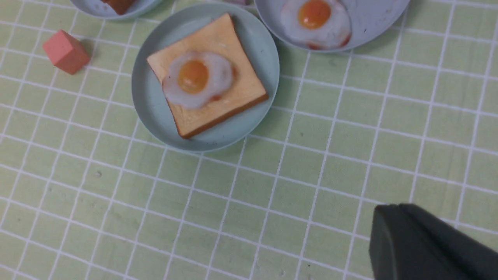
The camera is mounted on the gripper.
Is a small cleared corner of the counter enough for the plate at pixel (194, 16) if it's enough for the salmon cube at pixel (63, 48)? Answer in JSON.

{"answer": "no"}

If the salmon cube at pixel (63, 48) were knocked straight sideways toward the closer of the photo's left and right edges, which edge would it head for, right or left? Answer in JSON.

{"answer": "left"}

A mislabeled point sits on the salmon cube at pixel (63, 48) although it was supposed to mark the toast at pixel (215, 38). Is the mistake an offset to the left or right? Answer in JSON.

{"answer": "left"}

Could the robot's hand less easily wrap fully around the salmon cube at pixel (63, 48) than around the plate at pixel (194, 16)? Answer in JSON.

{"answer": "no"}

